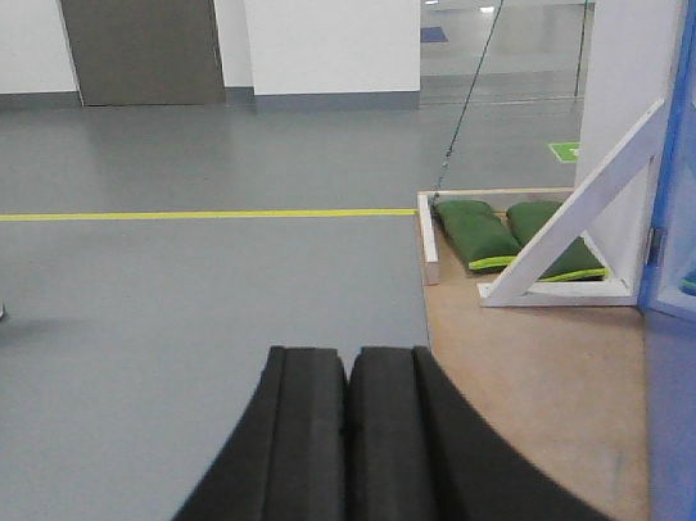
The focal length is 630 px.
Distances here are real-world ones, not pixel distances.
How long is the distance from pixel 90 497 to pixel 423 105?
303.5cm

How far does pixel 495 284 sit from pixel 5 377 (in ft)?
4.29

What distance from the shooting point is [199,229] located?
240.8 centimetres

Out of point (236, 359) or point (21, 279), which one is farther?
point (21, 279)

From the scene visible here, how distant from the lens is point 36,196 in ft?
9.21

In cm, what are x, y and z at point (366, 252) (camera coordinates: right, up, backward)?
(6.3, 2.9, -216.0)

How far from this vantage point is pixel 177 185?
285.0cm

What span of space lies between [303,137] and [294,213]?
1016 mm

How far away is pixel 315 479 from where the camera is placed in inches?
3.31

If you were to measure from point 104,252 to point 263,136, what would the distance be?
138.1 cm

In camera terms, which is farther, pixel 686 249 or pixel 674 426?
pixel 686 249

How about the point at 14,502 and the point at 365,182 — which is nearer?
the point at 14,502

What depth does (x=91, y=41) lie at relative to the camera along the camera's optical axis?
13.172 feet

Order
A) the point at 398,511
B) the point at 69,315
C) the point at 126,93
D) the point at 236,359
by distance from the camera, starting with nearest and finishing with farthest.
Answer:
the point at 398,511 → the point at 236,359 → the point at 69,315 → the point at 126,93

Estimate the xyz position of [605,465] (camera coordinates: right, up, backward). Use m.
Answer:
(0.497, -0.395, -1.264)

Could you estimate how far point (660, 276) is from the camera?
5.030ft

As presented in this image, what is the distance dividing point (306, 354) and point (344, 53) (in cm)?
375.4

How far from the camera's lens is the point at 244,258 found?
2174mm

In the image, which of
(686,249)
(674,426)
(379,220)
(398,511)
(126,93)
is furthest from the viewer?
(126,93)

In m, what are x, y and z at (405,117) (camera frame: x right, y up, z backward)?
(0.328, 0.825, -3.614)

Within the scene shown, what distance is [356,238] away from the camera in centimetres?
226.3

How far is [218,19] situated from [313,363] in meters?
4.14

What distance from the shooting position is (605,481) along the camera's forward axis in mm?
1230
